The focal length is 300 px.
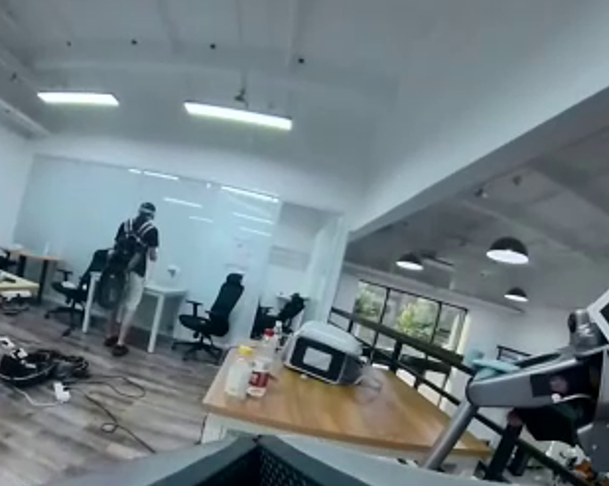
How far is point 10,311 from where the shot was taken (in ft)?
8.544

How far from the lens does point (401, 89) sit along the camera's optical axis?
351.5 cm

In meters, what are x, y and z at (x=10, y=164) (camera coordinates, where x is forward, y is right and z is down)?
(3.607, -4.838, -1.543)

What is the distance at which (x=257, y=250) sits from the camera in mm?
4324

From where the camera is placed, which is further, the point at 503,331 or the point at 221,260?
the point at 503,331

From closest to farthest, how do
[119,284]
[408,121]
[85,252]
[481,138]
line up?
[481,138] → [119,284] → [408,121] → [85,252]

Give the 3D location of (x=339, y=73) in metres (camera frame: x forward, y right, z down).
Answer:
(3.584, 0.476, -2.125)

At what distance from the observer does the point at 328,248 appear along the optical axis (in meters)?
4.716

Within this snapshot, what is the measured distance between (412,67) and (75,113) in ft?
17.246

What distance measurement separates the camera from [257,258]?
4306 mm

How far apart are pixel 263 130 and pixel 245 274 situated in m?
2.240

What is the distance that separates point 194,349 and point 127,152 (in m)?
3.315

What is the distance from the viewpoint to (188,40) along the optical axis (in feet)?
10.702

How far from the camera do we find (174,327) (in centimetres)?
389.9

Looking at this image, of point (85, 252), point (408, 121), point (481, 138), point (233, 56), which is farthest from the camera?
point (85, 252)

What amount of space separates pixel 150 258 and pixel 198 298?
1.237 meters

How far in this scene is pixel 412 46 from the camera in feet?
9.488

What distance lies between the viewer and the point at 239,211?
437.0cm

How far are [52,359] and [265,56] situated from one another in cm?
395.1

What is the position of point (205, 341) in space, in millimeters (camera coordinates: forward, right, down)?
(3828, -1363, 1368)

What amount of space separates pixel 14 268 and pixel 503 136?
19.862 ft

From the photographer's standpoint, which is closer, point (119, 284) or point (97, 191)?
point (119, 284)
